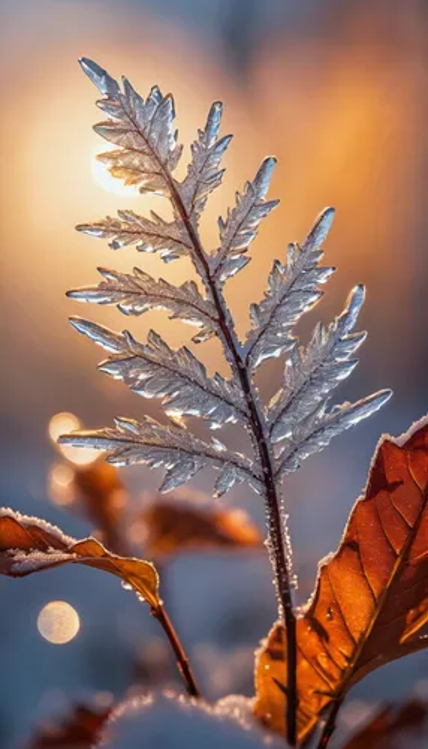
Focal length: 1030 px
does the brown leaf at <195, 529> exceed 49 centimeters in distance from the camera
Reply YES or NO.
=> NO
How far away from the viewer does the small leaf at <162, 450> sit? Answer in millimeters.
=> The depth is 177 millimeters.
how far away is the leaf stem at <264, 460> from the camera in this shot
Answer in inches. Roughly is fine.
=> The camera is 7 inches from the leaf stem at <264, 460>.
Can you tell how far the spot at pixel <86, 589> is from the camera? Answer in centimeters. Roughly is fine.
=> The depth is 35 centimeters.
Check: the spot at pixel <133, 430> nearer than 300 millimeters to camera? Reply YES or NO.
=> YES
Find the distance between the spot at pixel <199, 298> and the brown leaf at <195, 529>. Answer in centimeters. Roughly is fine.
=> Approximately 13 centimeters.
